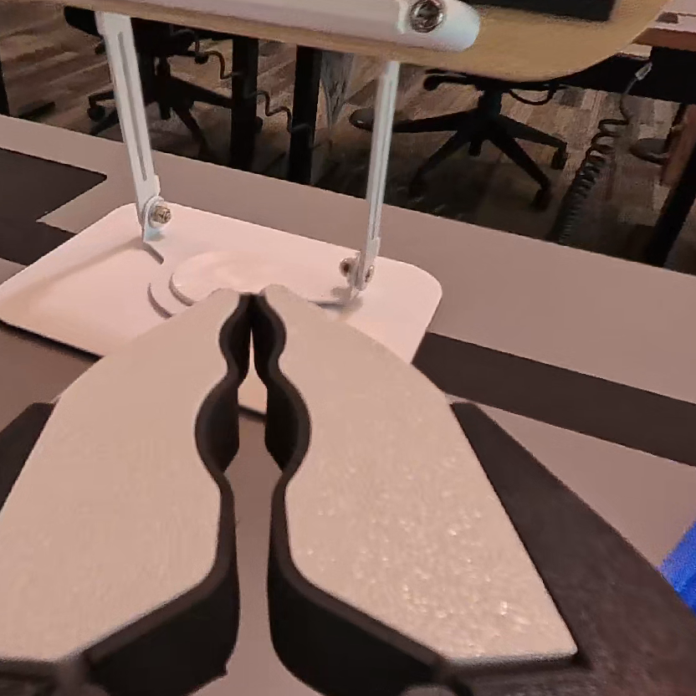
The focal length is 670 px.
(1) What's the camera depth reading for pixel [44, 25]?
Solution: 12.1 feet
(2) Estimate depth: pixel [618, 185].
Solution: 8.1 feet
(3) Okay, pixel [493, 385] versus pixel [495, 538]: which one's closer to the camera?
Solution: pixel [495, 538]
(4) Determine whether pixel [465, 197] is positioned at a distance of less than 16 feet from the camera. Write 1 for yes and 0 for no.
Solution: 1
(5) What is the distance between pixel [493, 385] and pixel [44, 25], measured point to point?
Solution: 13.9 feet
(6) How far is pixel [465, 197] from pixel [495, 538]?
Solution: 7.5 feet
